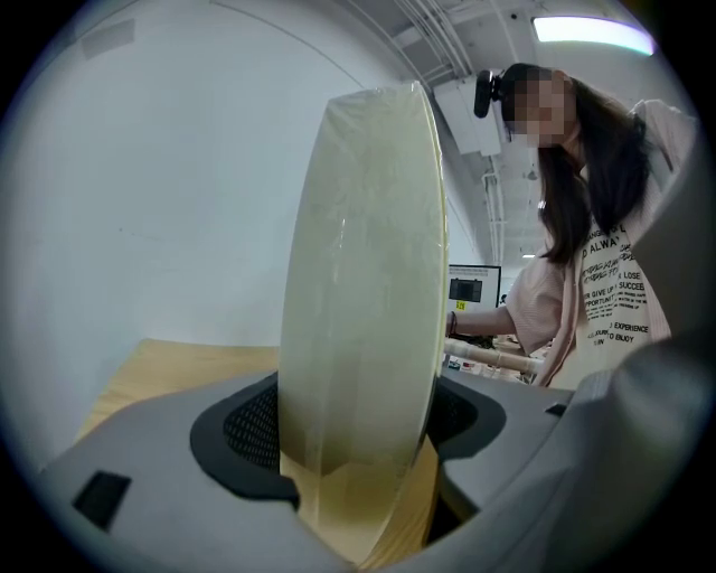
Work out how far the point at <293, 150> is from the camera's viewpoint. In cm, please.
Roughly 47.5 centimetres.
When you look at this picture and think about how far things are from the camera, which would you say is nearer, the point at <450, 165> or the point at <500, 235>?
The point at <450, 165>.
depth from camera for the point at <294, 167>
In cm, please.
Roughly 49.0 centimetres.
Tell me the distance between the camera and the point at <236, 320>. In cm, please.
Roughly 42.2 centimetres.
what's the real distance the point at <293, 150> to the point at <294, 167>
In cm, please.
Roughly 6.7 centimetres.
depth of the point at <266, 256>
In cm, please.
Roughly 47.1 centimetres.
